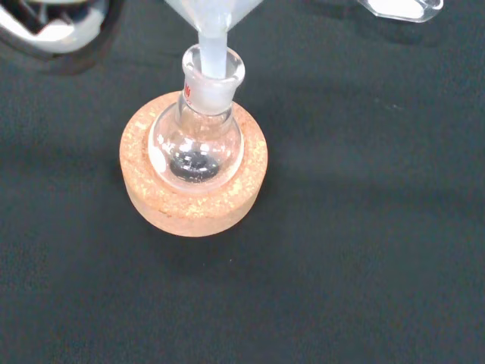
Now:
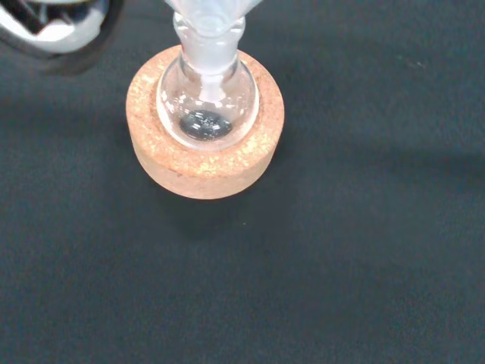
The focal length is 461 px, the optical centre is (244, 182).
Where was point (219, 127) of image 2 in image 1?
[207, 169]
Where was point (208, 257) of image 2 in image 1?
[196, 293]
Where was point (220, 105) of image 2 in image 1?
[207, 149]
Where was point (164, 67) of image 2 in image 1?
[155, 115]
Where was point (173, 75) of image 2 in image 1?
[166, 121]
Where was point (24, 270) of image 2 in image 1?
[20, 307]
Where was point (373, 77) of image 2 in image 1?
[352, 119]
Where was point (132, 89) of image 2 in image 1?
[126, 135]
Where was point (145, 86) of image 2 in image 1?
[138, 133]
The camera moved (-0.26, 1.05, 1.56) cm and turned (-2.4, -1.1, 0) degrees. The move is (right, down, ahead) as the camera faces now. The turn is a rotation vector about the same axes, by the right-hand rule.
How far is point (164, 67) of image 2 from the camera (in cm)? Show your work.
Same point in image 1: (155, 115)
Lens distortion: small
Corrected for the turn = (155, 115) rotated by (2.4, 1.1, 0) degrees = (164, 95)
Shift in y = 95 - 67 = 28 px
Pixels from centre = 95 - 182 = -87 px
Depth = (focal length * move down - pixels from centre * move ahead) / shift = (461 * 1.05 - (-87) * 1.56) / 28 = (484.05 - (-135.72)) / 28 = 619.77 / 28 = 22.1 cm
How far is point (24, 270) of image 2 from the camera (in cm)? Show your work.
Same point in image 1: (20, 307)
Lens distortion: small
Corrected for the turn = (20, 307) rotated by (2.4, 1.1, 0) degrees = (33, 285)
Shift in y = 285 - 270 = 15 px
Pixels from centre = 285 - 182 = 103 px
Depth = (focal length * move down - pixels from centre * move ahead) / shift = (461 * 1.05 - 103 * 1.56) / 15 = (484.05 - 160.68) / 15 = 323.37 / 15 = 21.6 cm
